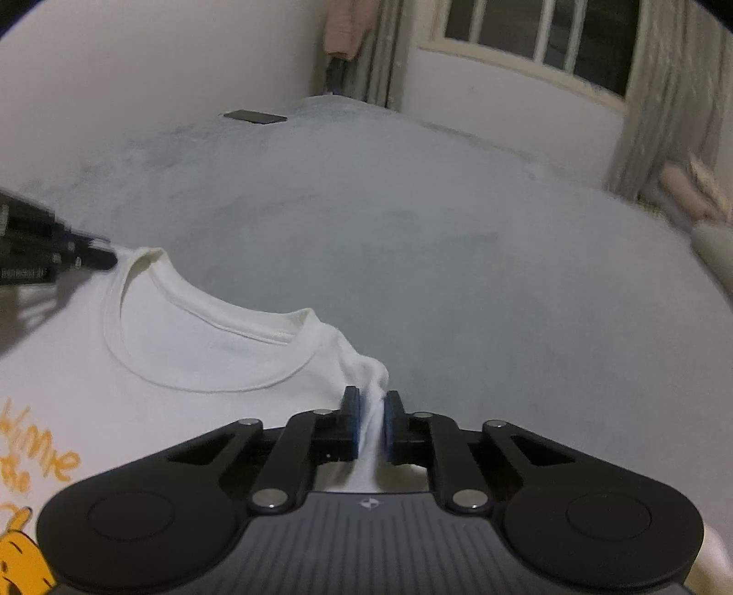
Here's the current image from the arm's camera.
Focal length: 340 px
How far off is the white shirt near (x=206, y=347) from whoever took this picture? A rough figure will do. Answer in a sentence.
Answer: Relative to the camera, the white shirt near (x=206, y=347) sits at a depth of 16 cm.
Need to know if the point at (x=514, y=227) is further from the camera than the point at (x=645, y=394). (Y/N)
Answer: Y
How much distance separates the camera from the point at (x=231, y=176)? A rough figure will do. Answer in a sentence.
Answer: The distance between the lens and the point at (x=231, y=176) is 38 cm.
